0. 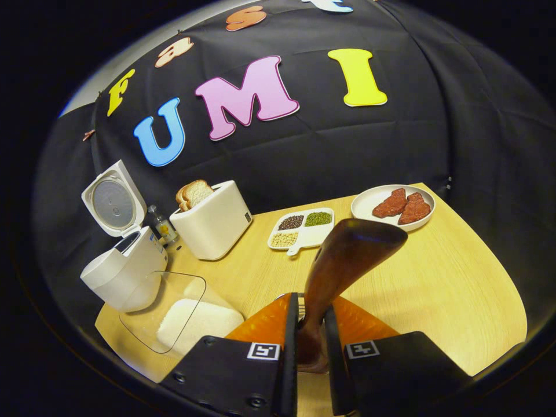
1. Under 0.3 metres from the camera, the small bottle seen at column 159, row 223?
No.
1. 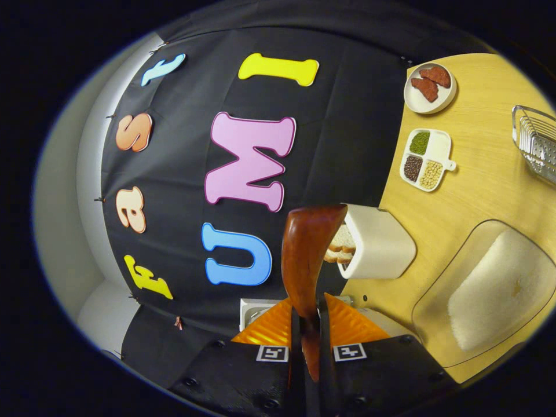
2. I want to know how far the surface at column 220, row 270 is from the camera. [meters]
About 0.751 metres.
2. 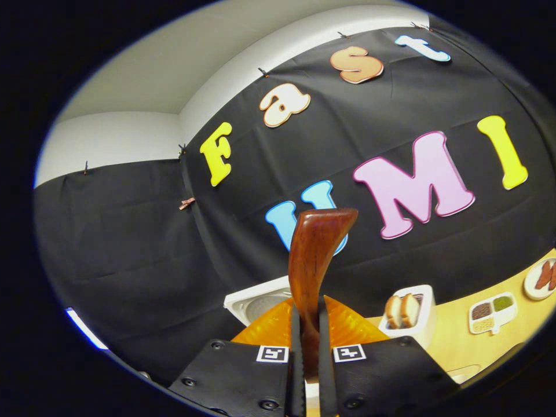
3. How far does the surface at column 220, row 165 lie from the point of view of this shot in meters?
About 0.907 metres.
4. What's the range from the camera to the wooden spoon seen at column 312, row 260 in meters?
About 0.094 metres.
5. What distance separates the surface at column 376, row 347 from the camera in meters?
About 0.052 metres.
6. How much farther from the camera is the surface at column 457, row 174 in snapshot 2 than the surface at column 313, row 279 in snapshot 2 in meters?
About 0.275 metres.
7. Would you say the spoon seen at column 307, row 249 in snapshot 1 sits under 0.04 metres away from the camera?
No.
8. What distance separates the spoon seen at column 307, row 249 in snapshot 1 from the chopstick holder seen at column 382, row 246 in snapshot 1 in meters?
About 0.314 metres.
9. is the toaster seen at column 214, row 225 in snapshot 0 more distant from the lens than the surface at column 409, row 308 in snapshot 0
Yes.
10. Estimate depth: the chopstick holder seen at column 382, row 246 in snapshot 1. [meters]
About 0.323 metres.
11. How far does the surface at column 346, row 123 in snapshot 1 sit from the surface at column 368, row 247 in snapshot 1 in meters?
About 0.471 metres.
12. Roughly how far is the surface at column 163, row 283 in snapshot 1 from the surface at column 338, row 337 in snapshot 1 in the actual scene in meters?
About 1.023 metres.
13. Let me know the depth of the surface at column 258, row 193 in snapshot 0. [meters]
About 0.701 metres.
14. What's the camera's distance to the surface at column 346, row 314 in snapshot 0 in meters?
About 0.093 metres.
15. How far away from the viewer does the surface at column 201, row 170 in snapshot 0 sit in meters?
About 0.700 metres.
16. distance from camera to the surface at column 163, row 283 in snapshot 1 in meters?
About 0.772 metres.
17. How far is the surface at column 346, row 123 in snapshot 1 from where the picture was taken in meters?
About 0.538 metres.
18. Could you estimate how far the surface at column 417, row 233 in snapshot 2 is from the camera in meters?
About 0.483 metres.
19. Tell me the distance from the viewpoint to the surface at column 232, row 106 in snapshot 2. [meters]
About 0.884 metres.
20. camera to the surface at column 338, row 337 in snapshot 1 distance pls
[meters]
About 0.071 metres.
